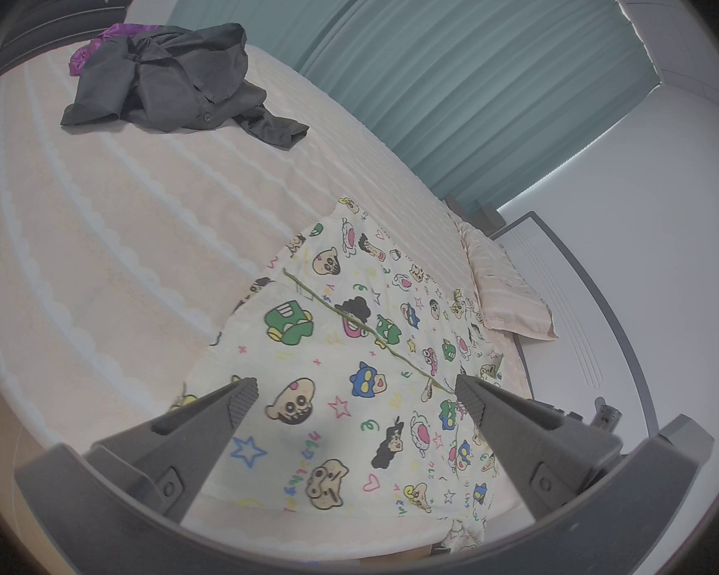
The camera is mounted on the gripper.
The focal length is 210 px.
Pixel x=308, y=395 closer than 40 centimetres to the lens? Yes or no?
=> Yes
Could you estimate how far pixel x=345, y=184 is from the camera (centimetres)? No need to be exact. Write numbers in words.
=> Forty-five centimetres
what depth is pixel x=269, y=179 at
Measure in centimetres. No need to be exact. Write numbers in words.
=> Twenty-nine centimetres
